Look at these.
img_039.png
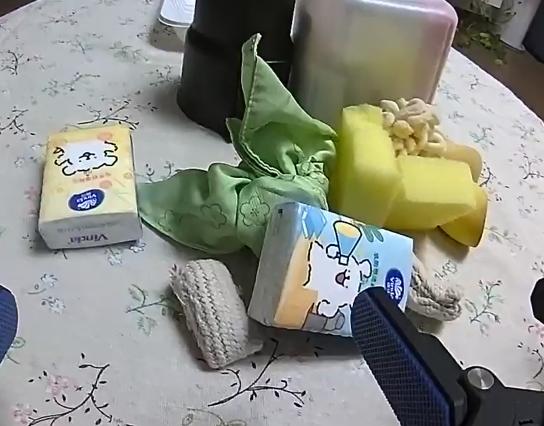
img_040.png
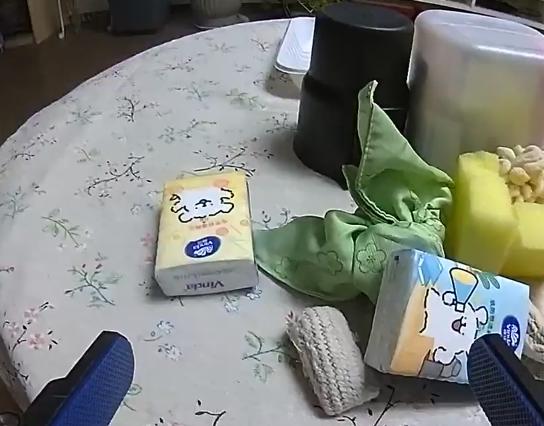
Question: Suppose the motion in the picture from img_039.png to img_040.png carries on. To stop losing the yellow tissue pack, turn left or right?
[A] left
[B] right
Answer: B

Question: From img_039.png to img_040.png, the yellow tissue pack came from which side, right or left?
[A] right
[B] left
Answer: B

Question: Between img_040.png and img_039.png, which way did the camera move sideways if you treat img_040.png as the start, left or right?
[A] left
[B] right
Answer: B

